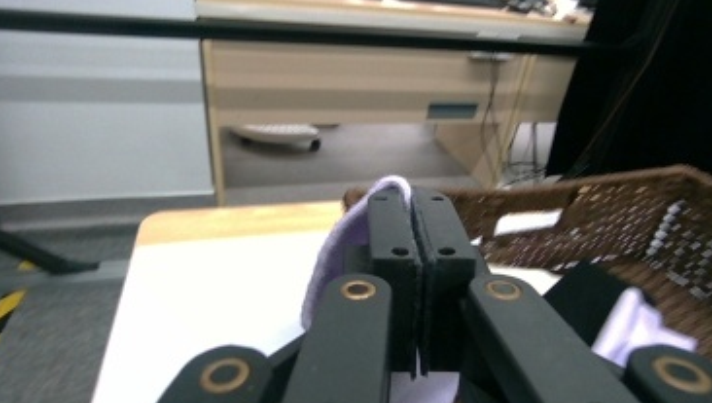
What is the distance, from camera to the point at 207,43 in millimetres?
1266

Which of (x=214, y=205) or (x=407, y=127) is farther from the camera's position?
(x=407, y=127)

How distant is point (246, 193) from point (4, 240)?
745 millimetres

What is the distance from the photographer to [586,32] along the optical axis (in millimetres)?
1378

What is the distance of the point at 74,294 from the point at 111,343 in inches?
40.26

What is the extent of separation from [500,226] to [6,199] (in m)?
1.600

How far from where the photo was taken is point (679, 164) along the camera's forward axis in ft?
4.375

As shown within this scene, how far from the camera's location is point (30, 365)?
0.978m

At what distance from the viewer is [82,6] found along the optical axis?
3.750 feet

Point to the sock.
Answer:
[337, 252]

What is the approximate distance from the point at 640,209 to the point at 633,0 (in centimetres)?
120.9

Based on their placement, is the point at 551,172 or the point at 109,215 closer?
the point at 109,215

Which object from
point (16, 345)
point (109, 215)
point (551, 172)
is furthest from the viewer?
point (551, 172)

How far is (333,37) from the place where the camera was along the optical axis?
1.119 m

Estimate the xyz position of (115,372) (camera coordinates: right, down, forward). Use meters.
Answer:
(-0.178, 0.127, 0.314)

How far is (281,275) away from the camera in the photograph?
418 mm

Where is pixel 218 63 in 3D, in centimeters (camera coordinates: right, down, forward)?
(-42.7, -43.1, 131.7)

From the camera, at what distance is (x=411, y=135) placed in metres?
2.300
